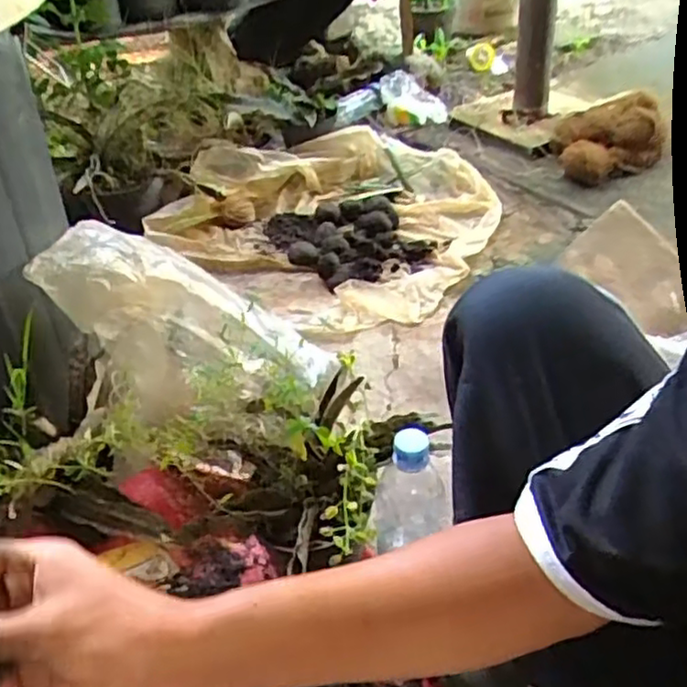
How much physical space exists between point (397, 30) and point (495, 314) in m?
1.93

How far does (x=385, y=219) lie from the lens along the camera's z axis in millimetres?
1411

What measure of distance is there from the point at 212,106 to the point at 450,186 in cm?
55.6

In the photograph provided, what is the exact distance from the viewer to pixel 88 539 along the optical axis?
819 mm

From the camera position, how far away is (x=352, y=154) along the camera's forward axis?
1.63 m

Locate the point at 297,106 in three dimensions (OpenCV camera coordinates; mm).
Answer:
(-105, -538, 1585)

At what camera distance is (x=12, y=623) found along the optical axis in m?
0.32

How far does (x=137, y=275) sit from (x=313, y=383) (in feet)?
0.97

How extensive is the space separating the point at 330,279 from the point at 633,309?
52.0cm

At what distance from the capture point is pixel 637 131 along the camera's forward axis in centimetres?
149.4

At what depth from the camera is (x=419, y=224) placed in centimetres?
141.4

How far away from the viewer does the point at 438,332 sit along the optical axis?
1.17 meters

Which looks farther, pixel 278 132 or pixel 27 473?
pixel 278 132

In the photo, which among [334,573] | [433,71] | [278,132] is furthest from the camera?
[433,71]

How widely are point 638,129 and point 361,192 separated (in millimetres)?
610

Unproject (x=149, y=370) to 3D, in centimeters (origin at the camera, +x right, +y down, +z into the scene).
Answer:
(-25.3, 3.5, 90.9)

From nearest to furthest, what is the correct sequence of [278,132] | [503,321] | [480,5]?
[503,321] → [278,132] → [480,5]

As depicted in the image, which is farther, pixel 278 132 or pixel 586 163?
pixel 278 132

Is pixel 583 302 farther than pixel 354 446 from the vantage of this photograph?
No

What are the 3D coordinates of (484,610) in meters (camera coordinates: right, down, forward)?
(0.078, 0.148, 0.387)

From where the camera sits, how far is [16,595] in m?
0.34

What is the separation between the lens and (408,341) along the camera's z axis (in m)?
1.14

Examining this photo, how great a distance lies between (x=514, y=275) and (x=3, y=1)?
1.735 ft
